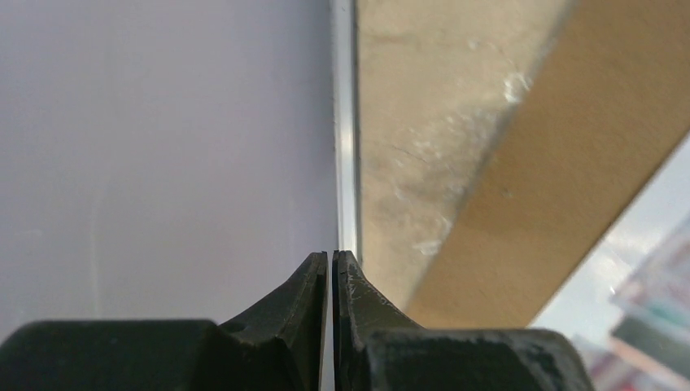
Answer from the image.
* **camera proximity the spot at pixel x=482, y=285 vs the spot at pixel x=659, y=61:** the spot at pixel x=659, y=61
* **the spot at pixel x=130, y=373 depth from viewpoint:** 3.0 centimetres
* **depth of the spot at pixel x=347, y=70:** 18.7 centimetres
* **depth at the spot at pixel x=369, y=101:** 18.5 centimetres
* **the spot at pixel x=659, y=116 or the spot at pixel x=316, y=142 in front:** the spot at pixel x=659, y=116
